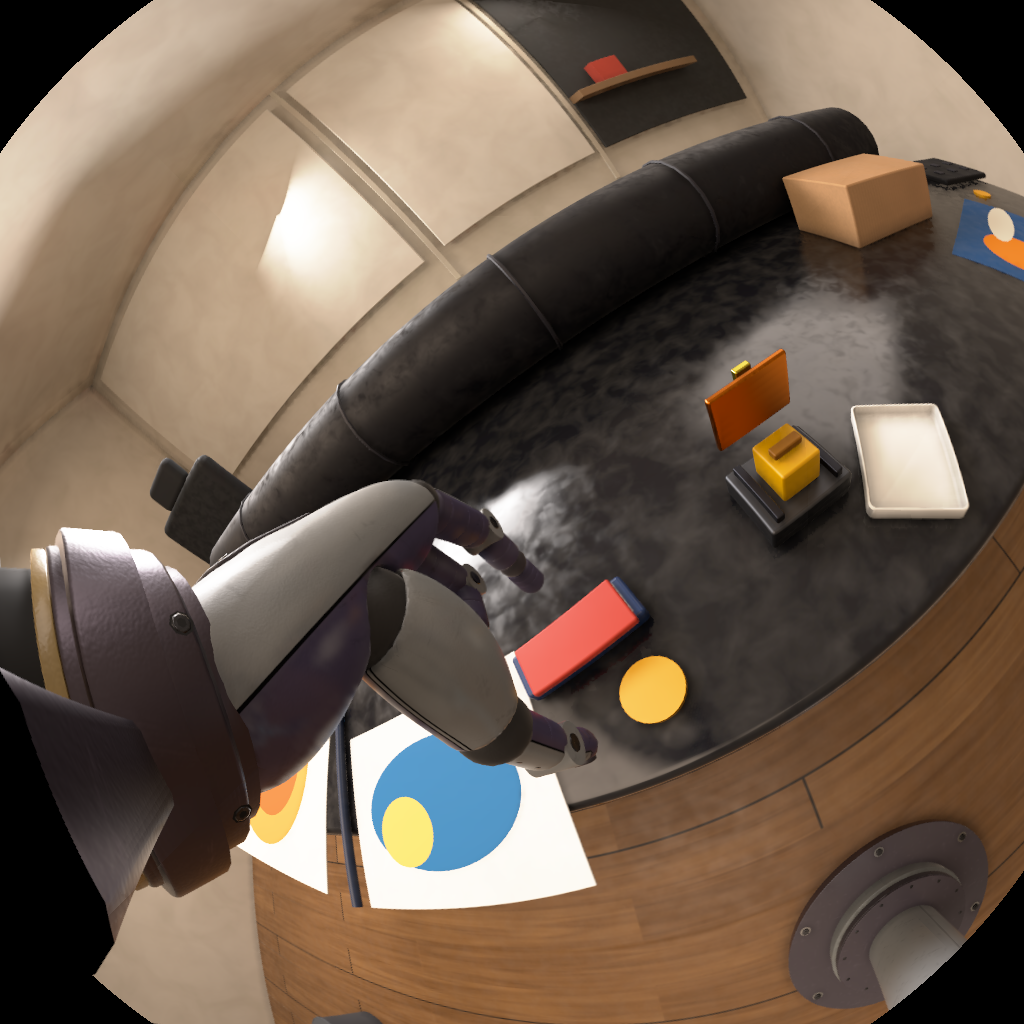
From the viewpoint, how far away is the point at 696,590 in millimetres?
334

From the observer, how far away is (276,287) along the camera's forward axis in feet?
6.485

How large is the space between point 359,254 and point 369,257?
0.249 feet

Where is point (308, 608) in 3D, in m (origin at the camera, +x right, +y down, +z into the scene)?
(-0.035, 0.017, 0.058)

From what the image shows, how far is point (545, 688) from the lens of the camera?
0.342 m

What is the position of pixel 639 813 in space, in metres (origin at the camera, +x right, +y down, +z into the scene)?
(0.342, 0.809, 0.744)

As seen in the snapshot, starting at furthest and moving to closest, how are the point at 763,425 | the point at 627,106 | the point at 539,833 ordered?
the point at 627,106
the point at 763,425
the point at 539,833

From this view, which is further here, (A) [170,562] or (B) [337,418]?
(A) [170,562]

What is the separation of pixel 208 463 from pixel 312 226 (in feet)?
5.569

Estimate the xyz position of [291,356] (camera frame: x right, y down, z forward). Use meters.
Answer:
(-1.666, -1.175, 2.345)

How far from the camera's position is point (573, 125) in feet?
5.138

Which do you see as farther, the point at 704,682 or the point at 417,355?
the point at 417,355

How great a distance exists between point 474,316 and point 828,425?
61.3cm

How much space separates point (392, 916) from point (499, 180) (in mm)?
3954

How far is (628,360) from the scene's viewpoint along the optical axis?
616 millimetres

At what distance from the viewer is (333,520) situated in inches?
3.23

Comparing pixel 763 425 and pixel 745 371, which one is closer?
pixel 745 371

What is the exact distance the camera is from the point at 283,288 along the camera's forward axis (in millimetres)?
1998

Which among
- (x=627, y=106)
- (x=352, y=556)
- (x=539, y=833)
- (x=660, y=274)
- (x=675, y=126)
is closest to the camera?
(x=352, y=556)

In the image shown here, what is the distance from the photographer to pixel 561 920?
613mm

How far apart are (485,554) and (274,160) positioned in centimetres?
305.9

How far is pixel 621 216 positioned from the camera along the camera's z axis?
551mm

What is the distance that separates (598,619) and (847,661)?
241mm
